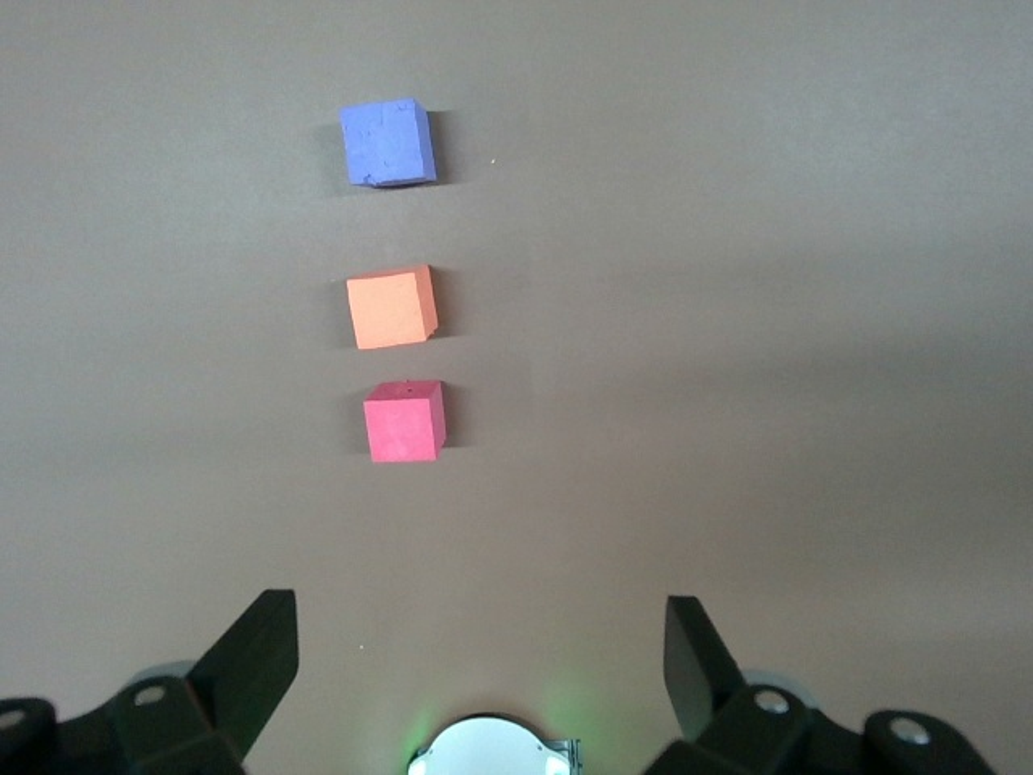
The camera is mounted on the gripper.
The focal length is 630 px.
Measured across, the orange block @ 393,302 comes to 2.8 in.
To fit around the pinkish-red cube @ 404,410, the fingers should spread 2.7 in.
